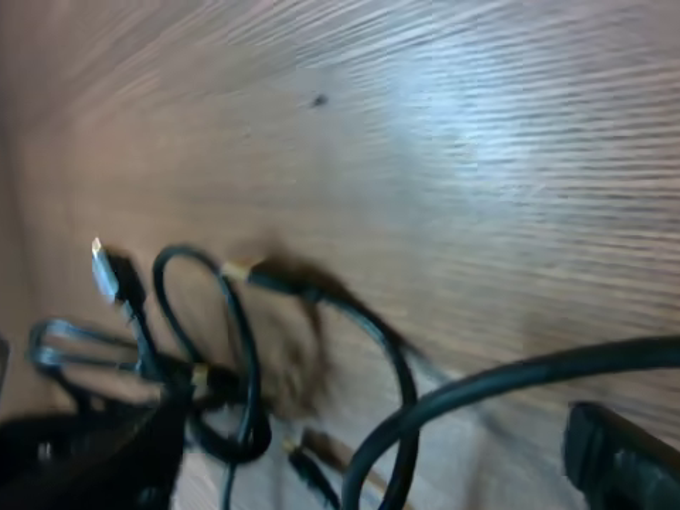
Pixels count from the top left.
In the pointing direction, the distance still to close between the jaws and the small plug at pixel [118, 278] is 0.09 m.
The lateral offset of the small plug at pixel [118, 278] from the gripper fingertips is 0.11 m left.
